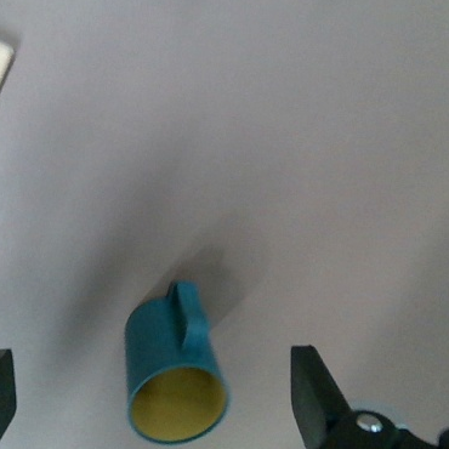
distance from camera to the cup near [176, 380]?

41.1 centimetres

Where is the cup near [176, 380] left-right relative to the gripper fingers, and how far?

right 0.6 centimetres

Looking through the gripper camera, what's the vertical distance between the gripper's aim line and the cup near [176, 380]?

down 14.3 centimetres

